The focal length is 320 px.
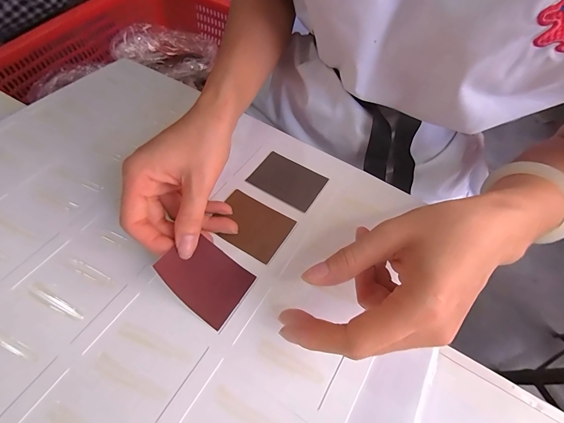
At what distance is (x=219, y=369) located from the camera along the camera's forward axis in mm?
226

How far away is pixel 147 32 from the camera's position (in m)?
0.641

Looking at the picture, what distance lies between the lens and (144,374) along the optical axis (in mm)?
223

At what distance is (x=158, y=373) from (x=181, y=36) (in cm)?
68.4

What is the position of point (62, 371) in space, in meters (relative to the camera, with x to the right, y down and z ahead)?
(-0.146, 0.106, 0.224)

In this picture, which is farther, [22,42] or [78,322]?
[22,42]

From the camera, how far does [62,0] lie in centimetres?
75.2

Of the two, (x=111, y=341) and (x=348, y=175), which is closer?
(x=111, y=341)

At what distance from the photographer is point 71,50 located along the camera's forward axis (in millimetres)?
609

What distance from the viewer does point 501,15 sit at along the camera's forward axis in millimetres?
173

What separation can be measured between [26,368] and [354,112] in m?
0.334

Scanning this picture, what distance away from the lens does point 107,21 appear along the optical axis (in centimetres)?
63.7

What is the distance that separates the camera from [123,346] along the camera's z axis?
0.232 metres

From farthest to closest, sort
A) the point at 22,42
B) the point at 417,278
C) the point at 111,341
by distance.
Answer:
the point at 22,42 > the point at 111,341 > the point at 417,278

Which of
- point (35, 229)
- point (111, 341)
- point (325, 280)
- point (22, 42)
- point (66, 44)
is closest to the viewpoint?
point (325, 280)

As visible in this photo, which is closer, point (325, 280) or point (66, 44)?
point (325, 280)

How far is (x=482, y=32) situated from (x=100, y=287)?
1.055 ft

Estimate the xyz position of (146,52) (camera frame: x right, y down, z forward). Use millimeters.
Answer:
(-285, -340, 653)

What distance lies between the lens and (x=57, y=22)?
0.572 m

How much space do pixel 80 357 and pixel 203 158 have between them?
0.160 m

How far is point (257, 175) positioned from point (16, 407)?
0.773 ft

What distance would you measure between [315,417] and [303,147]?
0.793 ft

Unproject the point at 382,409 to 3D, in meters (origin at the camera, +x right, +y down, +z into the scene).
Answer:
(0.067, 0.129, 0.216)
